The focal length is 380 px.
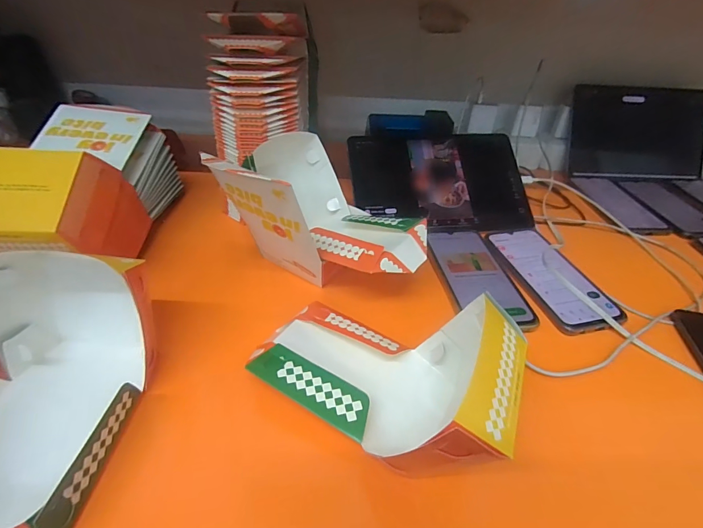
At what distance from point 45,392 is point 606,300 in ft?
1.821

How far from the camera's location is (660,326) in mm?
405

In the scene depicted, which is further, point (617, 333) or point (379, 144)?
point (379, 144)

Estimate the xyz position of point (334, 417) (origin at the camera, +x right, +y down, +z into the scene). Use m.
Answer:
(-0.013, 0.116, 0.285)

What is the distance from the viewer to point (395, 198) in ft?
1.714

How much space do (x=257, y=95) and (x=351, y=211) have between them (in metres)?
0.172

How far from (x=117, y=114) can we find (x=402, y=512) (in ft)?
1.736

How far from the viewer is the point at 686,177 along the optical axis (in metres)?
0.659

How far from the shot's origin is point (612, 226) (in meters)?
0.537

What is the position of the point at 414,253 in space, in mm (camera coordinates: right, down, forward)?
(65, -11, 387)

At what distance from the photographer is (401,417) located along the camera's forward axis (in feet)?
1.000

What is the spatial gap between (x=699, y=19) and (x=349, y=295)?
78.6cm

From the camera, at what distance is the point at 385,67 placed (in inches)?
27.47

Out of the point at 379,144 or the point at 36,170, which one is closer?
the point at 36,170

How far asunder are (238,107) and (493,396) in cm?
40.2

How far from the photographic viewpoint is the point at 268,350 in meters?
0.320

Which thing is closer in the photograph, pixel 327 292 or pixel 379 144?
pixel 327 292

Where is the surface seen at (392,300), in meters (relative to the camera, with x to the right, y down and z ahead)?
(0.047, 0.041, 0.430)

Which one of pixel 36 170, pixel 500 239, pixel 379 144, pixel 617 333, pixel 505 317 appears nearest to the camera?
pixel 505 317

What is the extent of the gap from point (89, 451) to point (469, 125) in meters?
0.692

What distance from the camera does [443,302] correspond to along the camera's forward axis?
0.419 m

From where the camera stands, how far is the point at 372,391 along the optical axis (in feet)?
1.046

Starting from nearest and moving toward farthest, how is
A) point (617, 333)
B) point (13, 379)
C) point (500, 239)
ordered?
point (13, 379), point (617, 333), point (500, 239)
